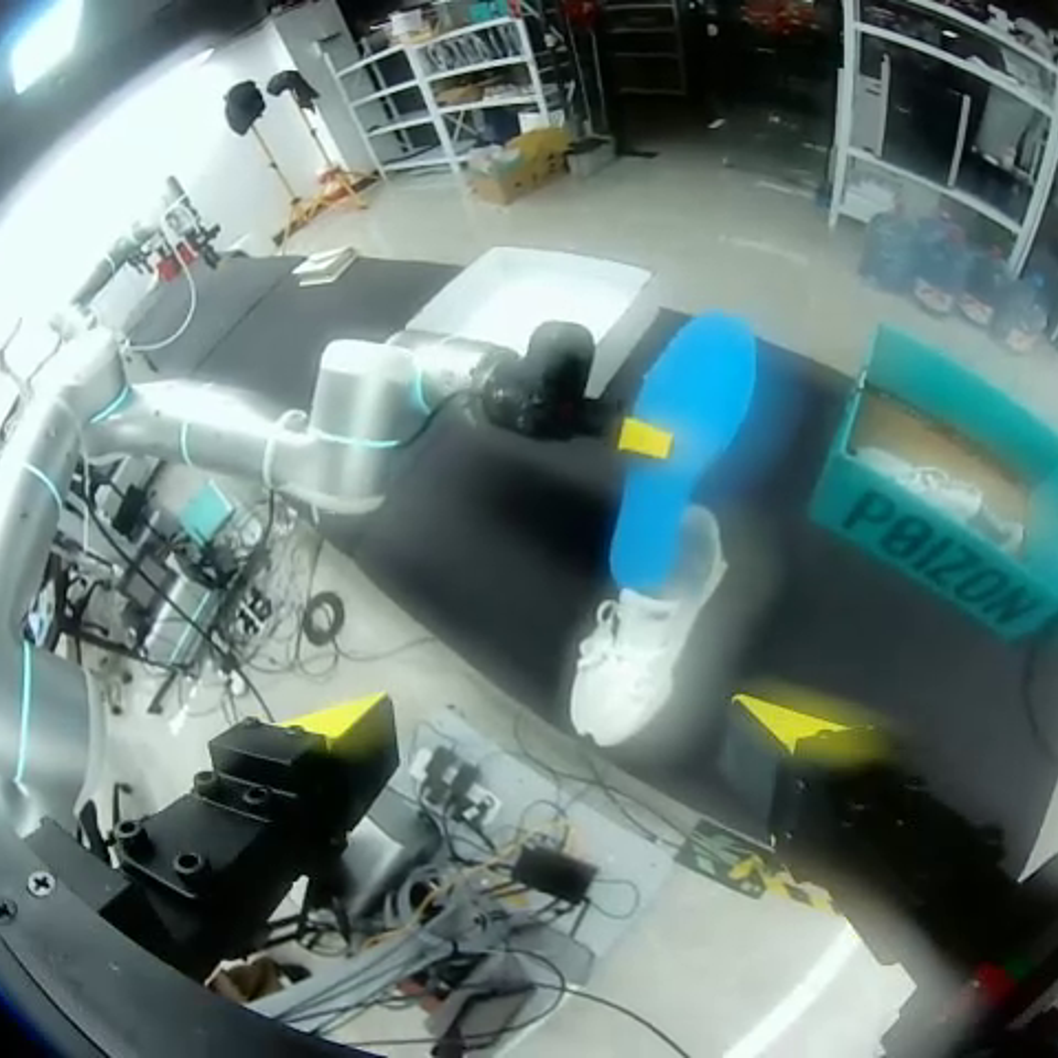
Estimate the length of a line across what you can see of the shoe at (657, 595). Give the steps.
Actual size ≈ 27.9 cm
Edge pixels: (594, 739), (697, 508)
Size in the image = √((697 - 594)² + (739 - 508)²) = 253 px
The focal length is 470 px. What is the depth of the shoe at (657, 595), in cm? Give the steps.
Depth = focal length × actual size / size in the image = 470 × 27.9 / 253 = 51.8 cm
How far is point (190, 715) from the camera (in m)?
1.46
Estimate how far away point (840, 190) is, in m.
1.80
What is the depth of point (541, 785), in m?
1.09
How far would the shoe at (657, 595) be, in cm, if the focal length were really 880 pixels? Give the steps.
Depth = focal length × actual size / size in the image = 880 × 27.9 / 253 = 97.0 cm
